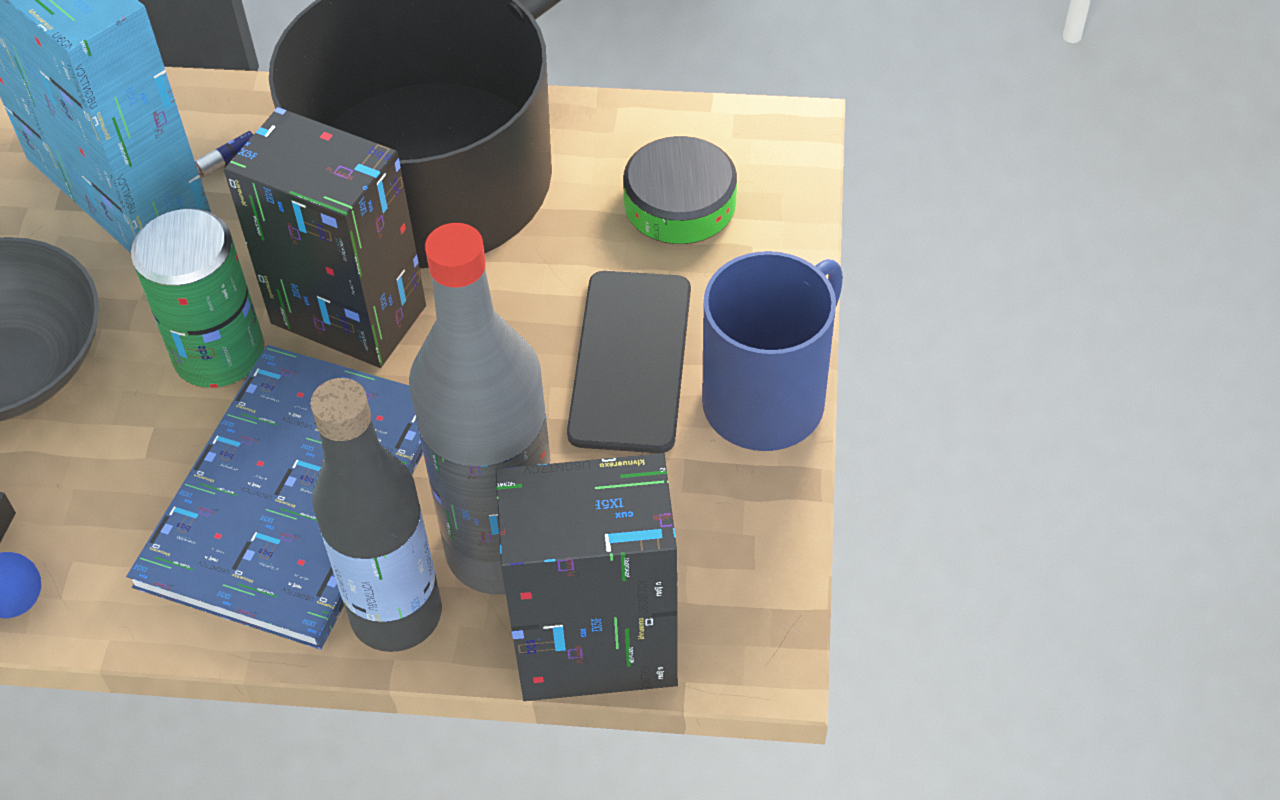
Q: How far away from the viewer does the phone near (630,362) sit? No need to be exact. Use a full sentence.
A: The estimated depth of the phone near (630,362) from the camera is 1.2 m.
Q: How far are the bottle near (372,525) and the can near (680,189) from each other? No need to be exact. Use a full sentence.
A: The actual distance between the bottle near (372,525) and the can near (680,189) is close to 0.4 m.
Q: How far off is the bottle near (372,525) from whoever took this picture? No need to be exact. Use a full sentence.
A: The bottle near (372,525) has a depth from the camera of 1.0 m.
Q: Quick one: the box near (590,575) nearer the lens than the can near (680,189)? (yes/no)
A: Yes.
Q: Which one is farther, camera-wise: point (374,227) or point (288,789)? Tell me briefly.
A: For point (374,227) versus point (288,789), the deeper object is point (288,789).
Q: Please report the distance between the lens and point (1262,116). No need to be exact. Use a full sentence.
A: From where the picture was taken, point (1262,116) is about 2.6 m away.
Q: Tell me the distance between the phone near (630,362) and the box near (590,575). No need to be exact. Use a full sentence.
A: The distance of the phone near (630,362) from the box near (590,575) is about 0.3 m.
